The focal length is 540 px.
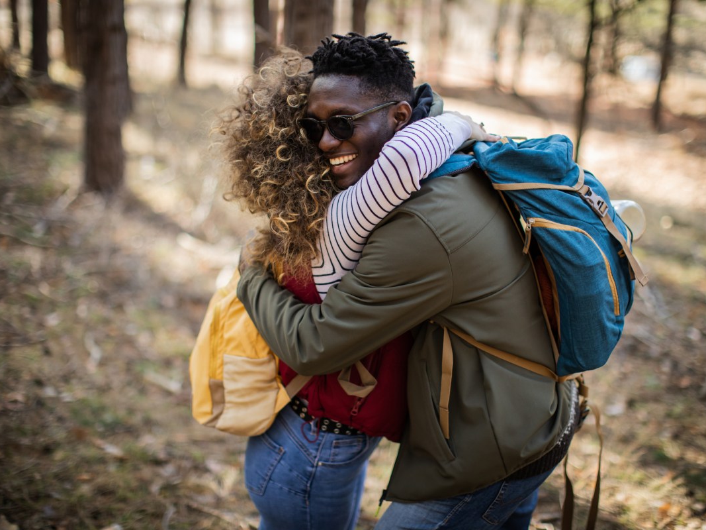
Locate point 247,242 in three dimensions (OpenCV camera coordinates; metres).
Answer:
(-0.39, -0.08, 2.01)

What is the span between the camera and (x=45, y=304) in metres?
4.81

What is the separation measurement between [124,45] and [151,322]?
3955mm

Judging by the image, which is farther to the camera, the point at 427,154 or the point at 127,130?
the point at 127,130

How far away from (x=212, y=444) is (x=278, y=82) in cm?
273

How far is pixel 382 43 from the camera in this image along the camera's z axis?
183cm

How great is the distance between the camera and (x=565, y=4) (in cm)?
1241

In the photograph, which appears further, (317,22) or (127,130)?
(127,130)

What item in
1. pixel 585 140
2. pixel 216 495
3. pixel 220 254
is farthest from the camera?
pixel 585 140

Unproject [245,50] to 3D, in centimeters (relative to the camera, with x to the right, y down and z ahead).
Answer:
(-558, -1117, 2860)

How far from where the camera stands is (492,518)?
1815mm

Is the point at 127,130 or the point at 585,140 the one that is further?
the point at 585,140

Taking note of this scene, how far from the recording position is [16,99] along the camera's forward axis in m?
9.53

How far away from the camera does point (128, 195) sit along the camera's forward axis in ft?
23.8

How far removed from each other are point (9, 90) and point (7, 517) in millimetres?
8845

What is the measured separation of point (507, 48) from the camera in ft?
108

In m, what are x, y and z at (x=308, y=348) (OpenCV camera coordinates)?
(-0.13, 0.25, 1.63)

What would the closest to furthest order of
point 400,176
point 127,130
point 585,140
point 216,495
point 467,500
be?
point 400,176, point 467,500, point 216,495, point 127,130, point 585,140

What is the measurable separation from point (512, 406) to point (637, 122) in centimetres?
1858

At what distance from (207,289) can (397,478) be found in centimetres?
446

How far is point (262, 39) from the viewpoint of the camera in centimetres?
437

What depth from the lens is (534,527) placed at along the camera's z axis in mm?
2834

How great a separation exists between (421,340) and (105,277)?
4624 mm
